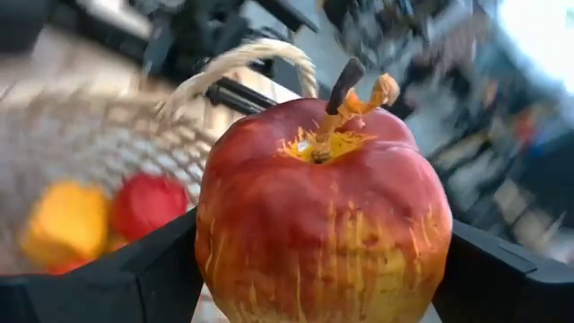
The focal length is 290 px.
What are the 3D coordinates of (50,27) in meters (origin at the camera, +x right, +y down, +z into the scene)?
(-0.360, -0.209, 0.442)

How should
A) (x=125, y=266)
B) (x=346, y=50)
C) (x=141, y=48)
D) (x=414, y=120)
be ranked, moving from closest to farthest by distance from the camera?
1. (x=125, y=266)
2. (x=141, y=48)
3. (x=414, y=120)
4. (x=346, y=50)

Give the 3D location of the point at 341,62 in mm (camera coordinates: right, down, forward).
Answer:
(761, -1393, 3998)

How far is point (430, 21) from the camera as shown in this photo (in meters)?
4.001

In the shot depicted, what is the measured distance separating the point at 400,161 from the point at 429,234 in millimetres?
19

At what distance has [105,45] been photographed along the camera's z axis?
1.585ft

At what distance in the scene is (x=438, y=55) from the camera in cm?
387.0

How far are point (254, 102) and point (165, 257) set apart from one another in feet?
2.062

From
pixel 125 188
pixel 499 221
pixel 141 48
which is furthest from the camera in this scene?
pixel 499 221

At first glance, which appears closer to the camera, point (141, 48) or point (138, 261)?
point (138, 261)

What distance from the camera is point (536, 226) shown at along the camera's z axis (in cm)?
210.4

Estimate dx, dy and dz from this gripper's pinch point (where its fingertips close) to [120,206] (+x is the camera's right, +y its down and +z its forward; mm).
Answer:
(-172, 24, 174)

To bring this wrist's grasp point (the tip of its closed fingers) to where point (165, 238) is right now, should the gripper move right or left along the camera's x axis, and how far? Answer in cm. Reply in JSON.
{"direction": "left", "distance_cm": 4.2}

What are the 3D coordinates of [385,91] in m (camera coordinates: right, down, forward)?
(0.030, -0.022, 0.088)

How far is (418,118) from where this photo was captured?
3.807 metres

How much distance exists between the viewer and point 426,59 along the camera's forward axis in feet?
13.017

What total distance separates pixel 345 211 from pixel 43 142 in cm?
33.0

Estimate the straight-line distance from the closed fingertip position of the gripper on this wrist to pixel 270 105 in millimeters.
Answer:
631

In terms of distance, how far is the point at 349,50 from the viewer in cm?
458.5

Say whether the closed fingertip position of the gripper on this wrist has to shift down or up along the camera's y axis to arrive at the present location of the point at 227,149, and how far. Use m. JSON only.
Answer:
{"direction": "up", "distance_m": 0.022}

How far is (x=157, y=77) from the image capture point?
1.729 ft

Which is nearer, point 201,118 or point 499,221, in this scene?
point 201,118

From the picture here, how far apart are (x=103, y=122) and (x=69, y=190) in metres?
0.075

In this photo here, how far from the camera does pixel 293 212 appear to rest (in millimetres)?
65

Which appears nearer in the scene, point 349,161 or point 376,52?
point 349,161

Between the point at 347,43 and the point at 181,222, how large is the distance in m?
5.122
